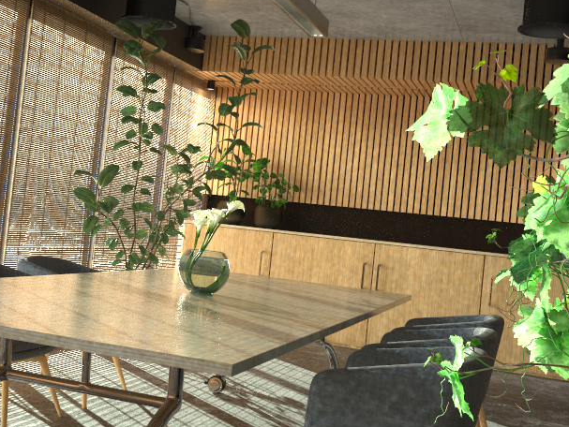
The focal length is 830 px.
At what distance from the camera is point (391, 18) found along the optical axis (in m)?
8.24

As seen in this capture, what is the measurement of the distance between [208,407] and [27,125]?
2.88 meters

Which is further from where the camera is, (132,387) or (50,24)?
(50,24)

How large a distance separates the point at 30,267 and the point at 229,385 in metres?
2.02

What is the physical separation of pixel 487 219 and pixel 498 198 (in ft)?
1.13

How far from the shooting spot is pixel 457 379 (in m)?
1.43

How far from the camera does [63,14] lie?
732 centimetres

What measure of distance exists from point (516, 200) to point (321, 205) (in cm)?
240

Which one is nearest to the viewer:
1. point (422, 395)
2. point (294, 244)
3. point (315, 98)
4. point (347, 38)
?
point (422, 395)

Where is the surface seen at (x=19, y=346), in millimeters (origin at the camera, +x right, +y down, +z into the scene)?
(-1573, 787, 4888)

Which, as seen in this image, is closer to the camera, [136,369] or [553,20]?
[553,20]

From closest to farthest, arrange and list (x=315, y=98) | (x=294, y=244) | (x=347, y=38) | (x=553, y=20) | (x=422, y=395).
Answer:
(x=422, y=395)
(x=553, y=20)
(x=347, y=38)
(x=294, y=244)
(x=315, y=98)

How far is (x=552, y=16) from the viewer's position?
20.7 ft

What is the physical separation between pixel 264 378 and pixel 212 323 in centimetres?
396

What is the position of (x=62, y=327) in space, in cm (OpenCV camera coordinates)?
(-79, 40, 292)

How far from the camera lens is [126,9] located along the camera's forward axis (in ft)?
24.4

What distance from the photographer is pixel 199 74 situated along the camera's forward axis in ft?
33.0

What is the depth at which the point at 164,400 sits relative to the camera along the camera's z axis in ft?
11.2

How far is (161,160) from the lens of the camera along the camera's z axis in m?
9.66

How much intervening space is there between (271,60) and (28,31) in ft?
11.0

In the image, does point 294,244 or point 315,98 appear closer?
point 294,244

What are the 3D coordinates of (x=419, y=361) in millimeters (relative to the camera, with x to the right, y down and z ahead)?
(591, 652, 3715)

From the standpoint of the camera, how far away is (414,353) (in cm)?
373
